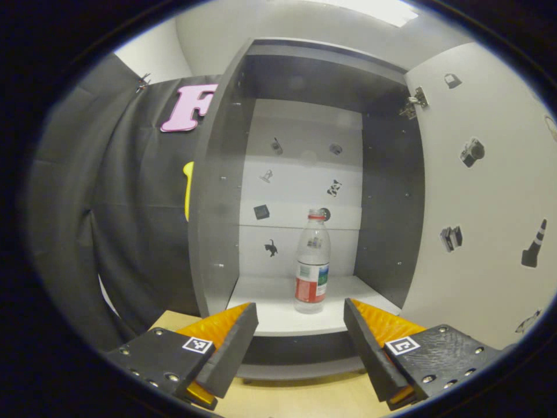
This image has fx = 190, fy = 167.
Prompt: At what distance from the camera does pixel (x=271, y=277) appear? Tell me briefly.
Response: The photo places pixel (x=271, y=277) at a depth of 54.9 centimeters.

Prompt: At what distance from the camera does pixel (x=190, y=259) appear? Tell me briefly.
Response: The photo places pixel (x=190, y=259) at a depth of 23.0 centimeters.

Prompt: At what distance from the camera does pixel (x=228, y=109) appear? Tell me briefly.
Response: The photo places pixel (x=228, y=109) at a depth of 28.1 centimeters.

Prompt: At what distance from the camera does pixel (x=253, y=215) appear? Tell me briefly.
Response: The photo places pixel (x=253, y=215) at a depth of 54.7 centimeters.

Prompt: At what distance from the camera does pixel (x=264, y=193) appear? Tell me briefly.
Response: The photo places pixel (x=264, y=193) at a depth of 55.1 centimeters.

Prompt: At what distance from the camera does pixel (x=177, y=169) appear? Tell me briefly.
Response: The photo places pixel (x=177, y=169) at a depth of 71.1 centimeters.

Prompt: Need depth of pixel (x=272, y=325) from the camera. Use a full sentence.
Response: Relative to the camera, pixel (x=272, y=325) sits at a depth of 29.2 centimeters.

Prompt: Please estimate how far pixel (x=272, y=325) lies from pixel (x=228, y=109). Tell me briefly.
Response: Pixel (x=272, y=325) and pixel (x=228, y=109) sit about 46.1 centimeters from each other.

